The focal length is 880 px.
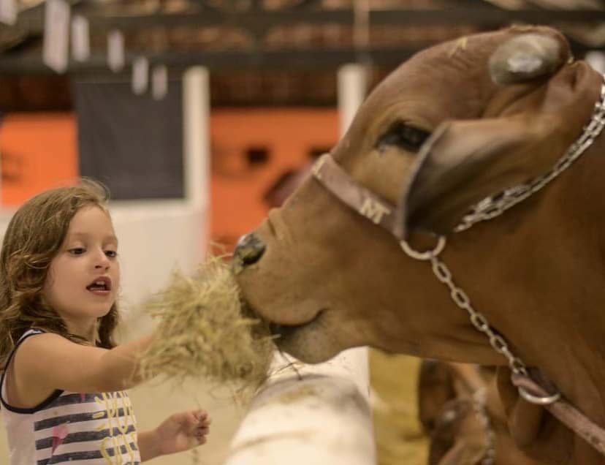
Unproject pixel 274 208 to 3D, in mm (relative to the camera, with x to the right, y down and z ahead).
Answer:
(-39, -33, 1230)

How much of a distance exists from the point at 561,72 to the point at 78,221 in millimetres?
686

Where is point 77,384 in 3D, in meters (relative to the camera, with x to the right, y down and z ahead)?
(-0.29, 0.19, 1.12)

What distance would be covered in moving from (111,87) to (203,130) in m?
1.11

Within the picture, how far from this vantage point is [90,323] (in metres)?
1.31

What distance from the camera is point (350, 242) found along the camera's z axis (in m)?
1.11

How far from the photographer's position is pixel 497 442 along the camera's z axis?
1812mm

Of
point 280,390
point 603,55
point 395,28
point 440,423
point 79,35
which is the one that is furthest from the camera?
point 395,28

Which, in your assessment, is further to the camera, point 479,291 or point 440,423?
point 440,423

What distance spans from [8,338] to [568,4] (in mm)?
8133

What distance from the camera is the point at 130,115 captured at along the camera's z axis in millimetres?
8086

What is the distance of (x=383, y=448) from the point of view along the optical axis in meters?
3.01

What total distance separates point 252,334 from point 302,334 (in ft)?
0.23

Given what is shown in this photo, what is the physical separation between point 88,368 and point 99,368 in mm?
24

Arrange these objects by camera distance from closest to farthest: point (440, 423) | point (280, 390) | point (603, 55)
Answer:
point (280, 390) → point (440, 423) → point (603, 55)

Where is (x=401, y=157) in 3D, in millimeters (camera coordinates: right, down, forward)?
(121, -91, 1069)

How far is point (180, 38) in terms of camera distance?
31.9ft

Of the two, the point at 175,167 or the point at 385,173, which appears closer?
the point at 385,173

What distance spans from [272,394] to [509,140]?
1.32 ft

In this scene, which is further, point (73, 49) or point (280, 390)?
point (73, 49)

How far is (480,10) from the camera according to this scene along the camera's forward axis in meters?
8.05

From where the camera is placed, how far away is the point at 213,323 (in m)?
1.06

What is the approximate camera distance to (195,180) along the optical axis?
8.74 meters
